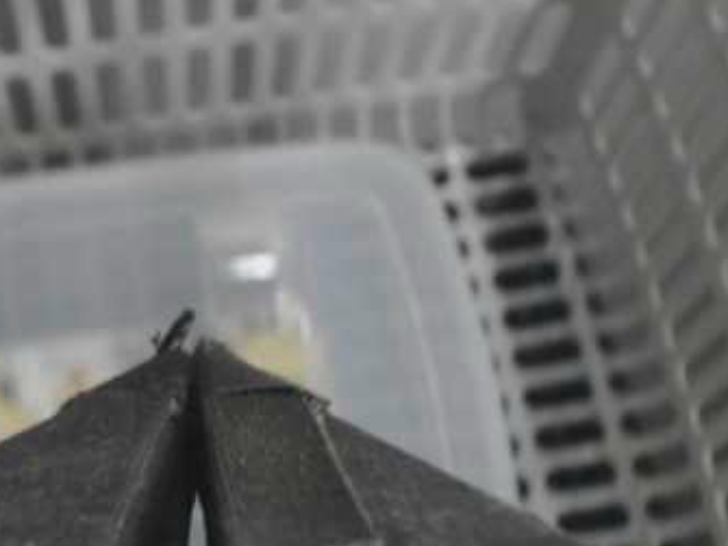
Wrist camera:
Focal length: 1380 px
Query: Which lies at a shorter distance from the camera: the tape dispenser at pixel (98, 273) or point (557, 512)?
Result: tape dispenser at pixel (98, 273)
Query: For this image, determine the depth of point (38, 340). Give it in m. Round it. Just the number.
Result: 0.38
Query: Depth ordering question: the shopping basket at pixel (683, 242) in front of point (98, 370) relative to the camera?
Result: no
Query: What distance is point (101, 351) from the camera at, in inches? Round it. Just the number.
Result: 15
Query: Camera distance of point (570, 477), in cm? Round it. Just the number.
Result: 47
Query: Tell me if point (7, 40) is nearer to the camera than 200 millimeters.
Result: no
